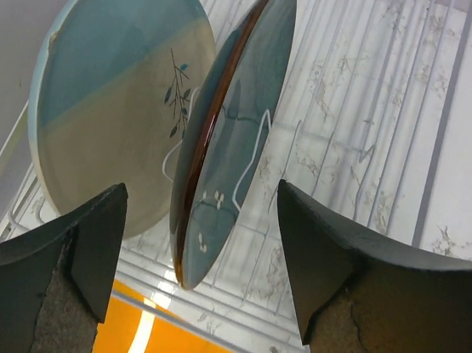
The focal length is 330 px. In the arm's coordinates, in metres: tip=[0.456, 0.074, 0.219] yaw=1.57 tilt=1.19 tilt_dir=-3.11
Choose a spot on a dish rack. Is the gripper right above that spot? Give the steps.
Dish rack: at (370, 115)
Going straight down, the gripper lands at: (201, 193)
Offset right in the image ≈ 0.166 m
Offset up in the image ≈ 0.117 m
Image right, in the arm's axes = (cos(yaw), sin(yaw)) = (cos(1.57), sin(1.57)) = (0.001, 1.000)
Image up, in the arm's axes = (-sin(yaw), cos(yaw)) = (-1.000, 0.001)
Move = offset right × image right + offset up × image up = 0.166 × (0.001, 1.000) + 0.117 × (-1.000, 0.001) = (-0.117, 0.166) m
Goal = tip + move = (0.456, 0.074) + (-0.117, 0.166) = (0.339, 0.240) m
Distance to move = √((-0.117)² + 0.166²) = 0.203 m
Lined up (within 0.02 m)? 0.203 ≥ 0.02, so no
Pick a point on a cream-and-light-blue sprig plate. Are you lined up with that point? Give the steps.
Cream-and-light-blue sprig plate: at (110, 107)
Going straight down, the gripper lands at: (201, 193)
Offset right in the image ≈ -0.065 m
Offset up in the image ≈ 0.067 m
Image right, in the arm's axes = (cos(yaw), sin(yaw)) = (cos(1.57), sin(1.57)) = (0.001, 1.000)
Image up, in the arm's axes = (-sin(yaw), cos(yaw)) = (-1.000, 0.001)
Move = offset right × image right + offset up × image up = -0.065 × (0.001, 1.000) + 0.067 × (-1.000, 0.001) = (-0.067, -0.065) m
Goal = tip + move = (0.456, 0.074) + (-0.067, -0.065) = (0.389, 0.009) m
Distance to move = √((-0.067)² + (-0.065)²) = 0.093 m
Lined up (within 0.02 m)? 0.093 ≥ 0.02, so no
